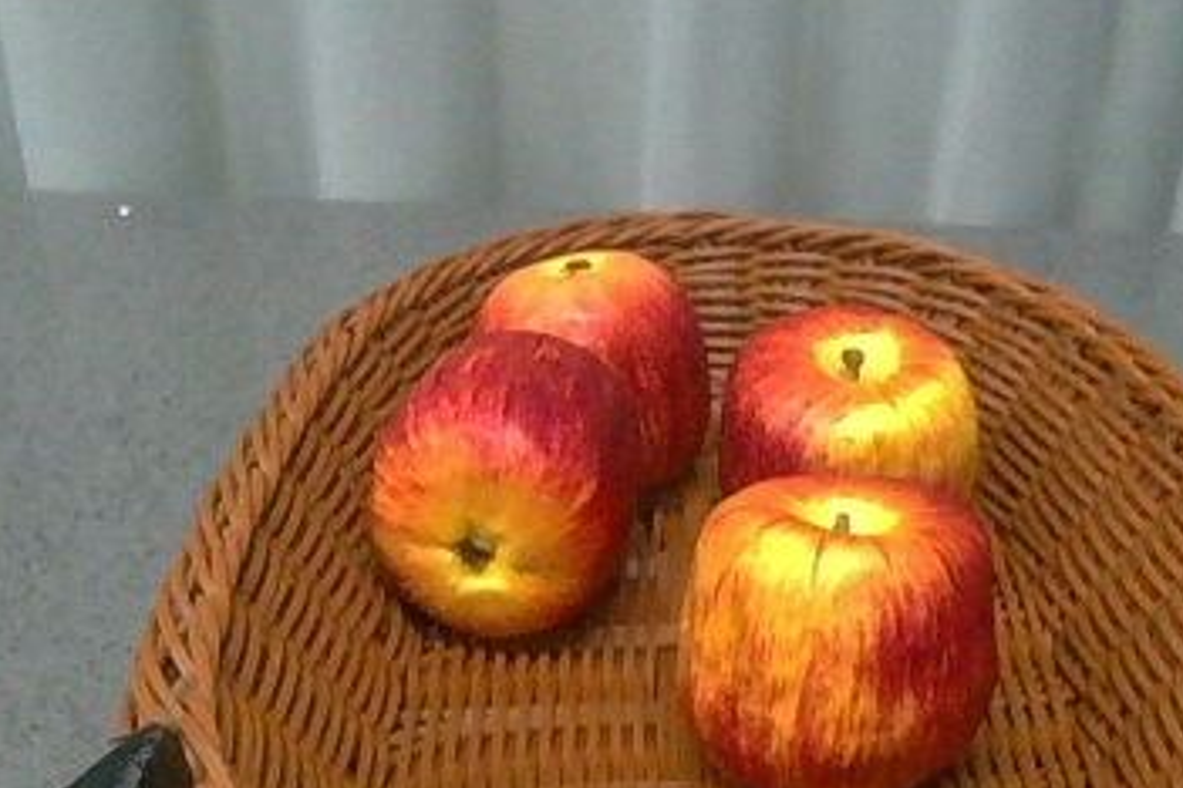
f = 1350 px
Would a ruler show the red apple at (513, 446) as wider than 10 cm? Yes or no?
No
